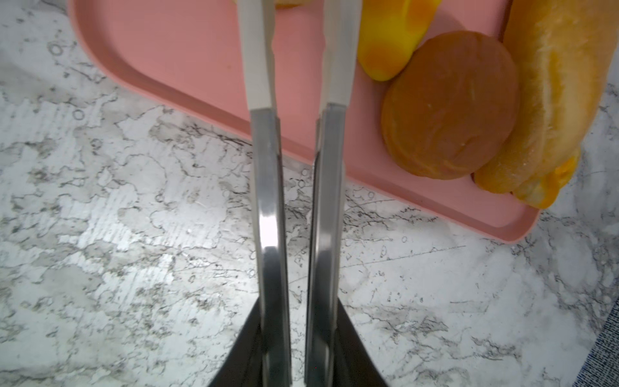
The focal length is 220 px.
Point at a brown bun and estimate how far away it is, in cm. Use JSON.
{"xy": [448, 103], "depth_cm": 12.7}
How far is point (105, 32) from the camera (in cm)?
11.4
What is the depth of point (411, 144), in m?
0.141
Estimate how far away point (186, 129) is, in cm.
13.5
